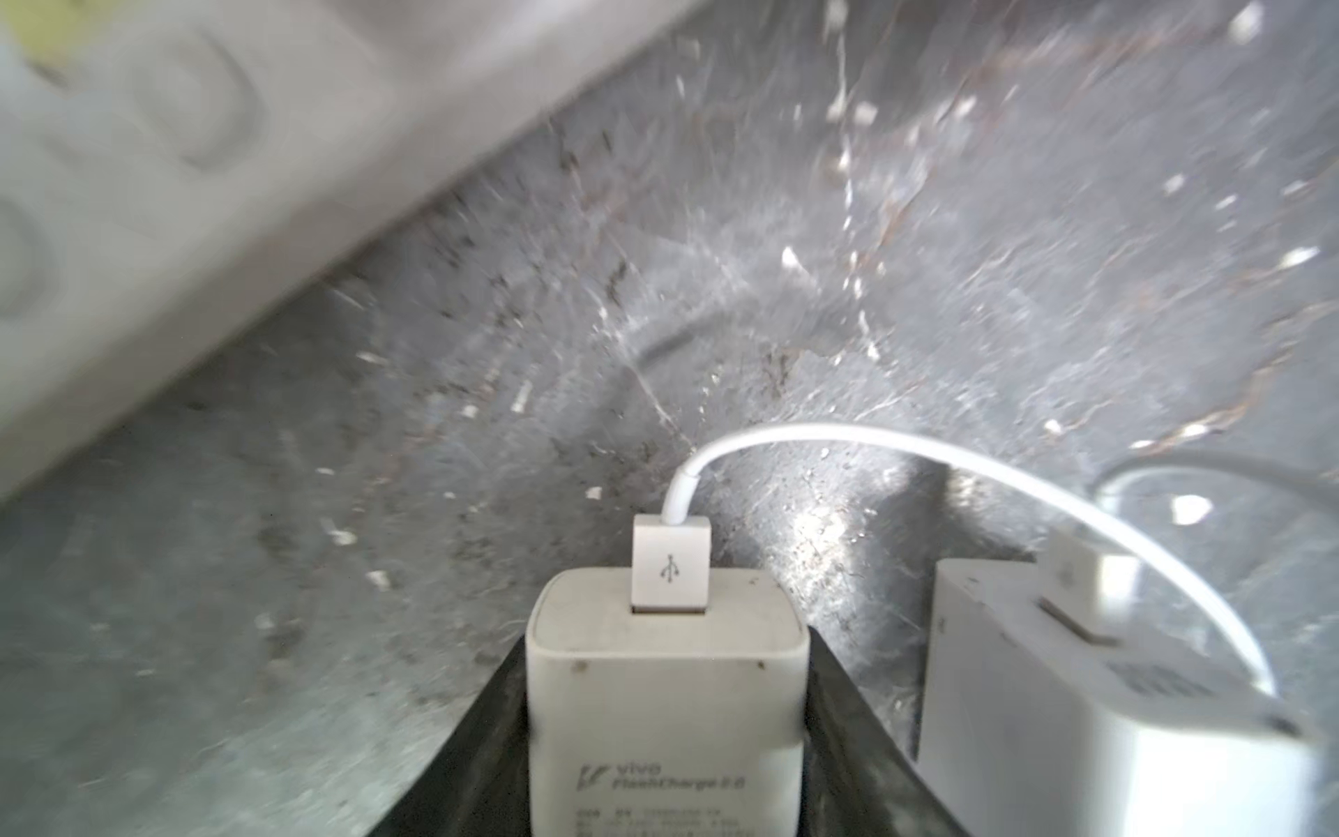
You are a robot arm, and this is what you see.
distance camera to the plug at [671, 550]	7.8 centimetres
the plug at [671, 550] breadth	1.3 centimetres
